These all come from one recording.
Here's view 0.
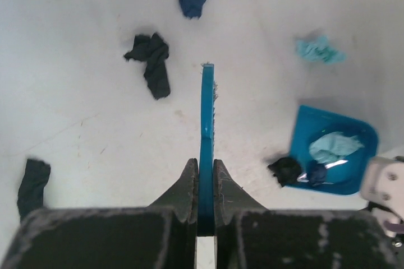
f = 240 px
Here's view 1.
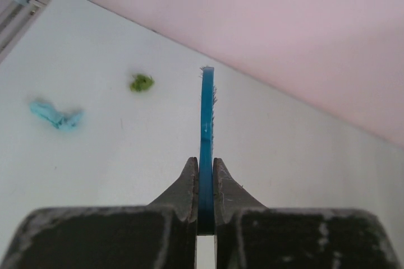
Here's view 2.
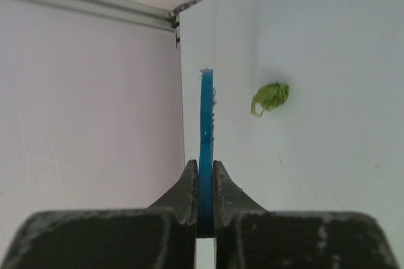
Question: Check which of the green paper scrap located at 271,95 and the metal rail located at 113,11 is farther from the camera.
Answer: the metal rail

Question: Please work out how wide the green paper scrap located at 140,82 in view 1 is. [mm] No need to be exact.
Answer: 45 mm

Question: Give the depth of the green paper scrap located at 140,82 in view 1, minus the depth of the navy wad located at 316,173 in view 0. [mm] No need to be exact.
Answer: 99 mm

